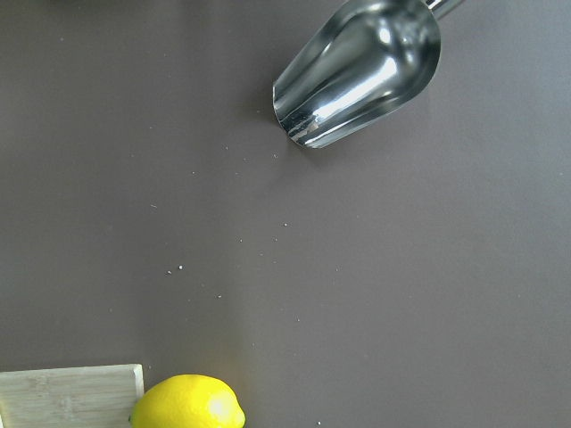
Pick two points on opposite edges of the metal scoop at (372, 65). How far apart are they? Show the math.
True span ≈ 9.2 cm
Edges: (328, 21), (407, 100)
Span in pixels = √((407 − 328)² + (100 − 21)²) = 112 px
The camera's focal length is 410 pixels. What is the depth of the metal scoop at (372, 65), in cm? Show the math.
Distance = focal length × true span / span in pixels = 410 × 9.2 / 112 = 33.7 cm
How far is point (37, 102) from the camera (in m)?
0.38
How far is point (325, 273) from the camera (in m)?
0.37
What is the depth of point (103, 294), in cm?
37.6
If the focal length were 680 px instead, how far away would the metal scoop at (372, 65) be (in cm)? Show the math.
Distance = focal length × true span / span in pixels = 680 × 9.2 / 112 = 55.9 cm
